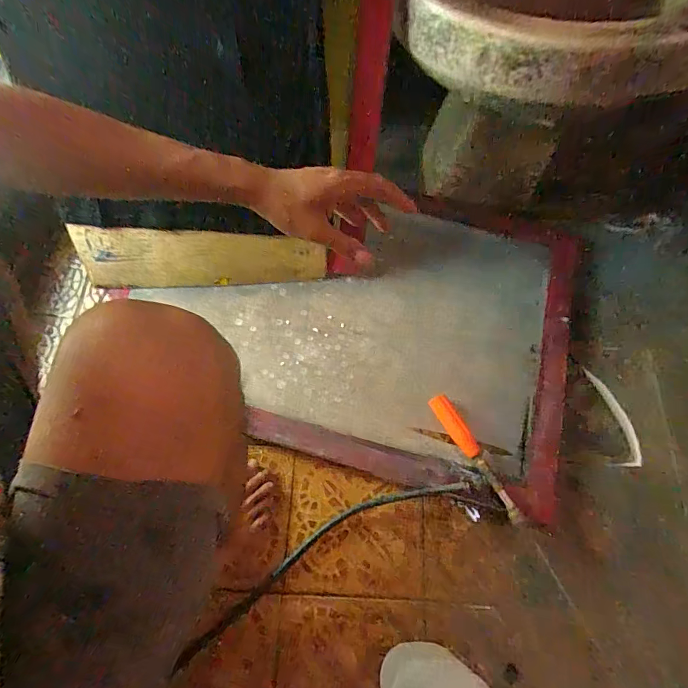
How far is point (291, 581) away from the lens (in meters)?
0.58

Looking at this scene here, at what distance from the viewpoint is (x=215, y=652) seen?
0.55 m

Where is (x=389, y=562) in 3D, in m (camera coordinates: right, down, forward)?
(0.065, 0.312, 0.597)

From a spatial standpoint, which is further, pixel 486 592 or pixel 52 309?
pixel 52 309

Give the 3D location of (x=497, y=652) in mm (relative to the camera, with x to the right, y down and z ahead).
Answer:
(208, 416, 563)

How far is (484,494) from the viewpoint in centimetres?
59.6

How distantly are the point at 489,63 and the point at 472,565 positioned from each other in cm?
65.5

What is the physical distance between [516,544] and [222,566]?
42.3cm

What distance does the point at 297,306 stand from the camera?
70.4 centimetres

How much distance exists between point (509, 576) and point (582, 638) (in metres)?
0.12

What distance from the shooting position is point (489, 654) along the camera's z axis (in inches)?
22.11

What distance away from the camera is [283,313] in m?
0.70

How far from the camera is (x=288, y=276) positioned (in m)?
0.71

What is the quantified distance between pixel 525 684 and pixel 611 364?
511 millimetres

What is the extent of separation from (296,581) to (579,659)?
15.57 inches

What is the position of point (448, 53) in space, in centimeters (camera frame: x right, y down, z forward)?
(12.5, -34.7, 49.8)

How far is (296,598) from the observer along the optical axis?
1.899 feet

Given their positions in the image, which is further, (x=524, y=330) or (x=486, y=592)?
(x=524, y=330)

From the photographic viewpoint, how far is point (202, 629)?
0.56 m

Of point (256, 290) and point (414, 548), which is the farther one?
point (256, 290)

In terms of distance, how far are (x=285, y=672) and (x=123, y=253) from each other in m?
0.65
